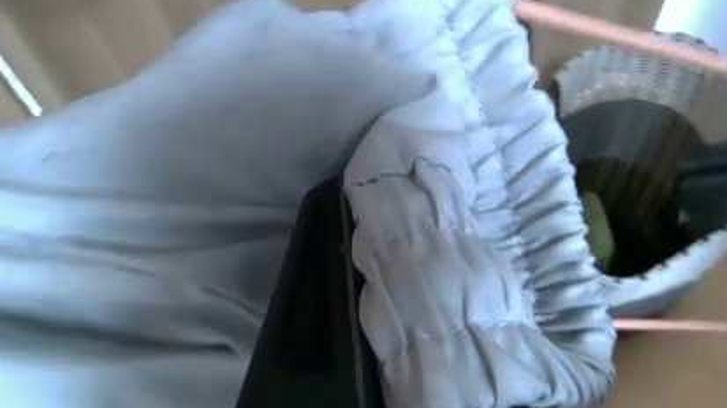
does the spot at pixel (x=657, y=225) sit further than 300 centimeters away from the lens no
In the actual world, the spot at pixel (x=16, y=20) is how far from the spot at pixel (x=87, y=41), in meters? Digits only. 0.10
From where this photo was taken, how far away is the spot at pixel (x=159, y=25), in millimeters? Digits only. 742
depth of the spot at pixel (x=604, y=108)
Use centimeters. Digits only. 117
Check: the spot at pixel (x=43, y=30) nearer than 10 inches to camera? no
